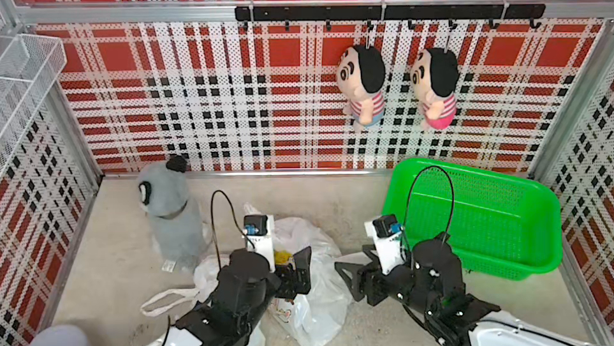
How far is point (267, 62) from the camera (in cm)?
103.3
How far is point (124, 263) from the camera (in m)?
1.07
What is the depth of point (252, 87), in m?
1.09
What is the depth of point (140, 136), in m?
1.19
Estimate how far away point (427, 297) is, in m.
0.67
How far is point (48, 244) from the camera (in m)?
1.06
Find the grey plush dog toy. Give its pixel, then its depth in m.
(176, 228), 1.007 m
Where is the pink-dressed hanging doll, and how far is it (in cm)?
(435, 75), 94.0 cm
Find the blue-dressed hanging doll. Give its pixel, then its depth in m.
(361, 67), 0.928 m
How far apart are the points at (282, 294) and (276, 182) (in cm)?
54.9
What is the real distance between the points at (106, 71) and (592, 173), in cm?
111.7
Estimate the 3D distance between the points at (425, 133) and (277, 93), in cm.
40.2
